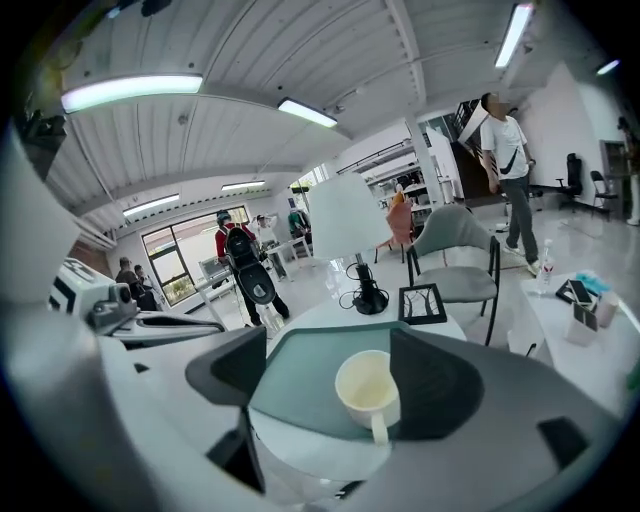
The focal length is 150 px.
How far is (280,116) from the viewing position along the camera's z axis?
6.395 ft

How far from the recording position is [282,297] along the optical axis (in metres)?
2.534

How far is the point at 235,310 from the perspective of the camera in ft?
8.463

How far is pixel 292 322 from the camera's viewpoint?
0.474 meters

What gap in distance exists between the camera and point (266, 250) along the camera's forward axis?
3269mm

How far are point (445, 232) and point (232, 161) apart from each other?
3.811 meters

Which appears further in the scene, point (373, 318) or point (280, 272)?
point (280, 272)

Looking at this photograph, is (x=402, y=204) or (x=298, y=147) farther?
(x=298, y=147)

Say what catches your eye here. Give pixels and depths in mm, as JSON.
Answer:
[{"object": "grey chair", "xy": [455, 251], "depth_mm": 1804}, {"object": "cup", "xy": [367, 389], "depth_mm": 134}]

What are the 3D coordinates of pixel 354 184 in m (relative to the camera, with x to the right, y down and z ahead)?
(0.066, -0.153, 0.312)

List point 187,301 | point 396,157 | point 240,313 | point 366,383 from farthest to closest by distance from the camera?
point 187,301, point 396,157, point 240,313, point 366,383

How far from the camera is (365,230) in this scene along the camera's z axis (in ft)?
0.996

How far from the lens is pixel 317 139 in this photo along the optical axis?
307.8cm

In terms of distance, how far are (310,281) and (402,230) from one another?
1.819 meters

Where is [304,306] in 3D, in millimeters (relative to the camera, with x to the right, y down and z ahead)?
(-280, 727, 2026)

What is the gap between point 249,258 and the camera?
162.4cm

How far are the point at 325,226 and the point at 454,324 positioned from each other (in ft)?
1.175

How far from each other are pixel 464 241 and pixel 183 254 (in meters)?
5.677
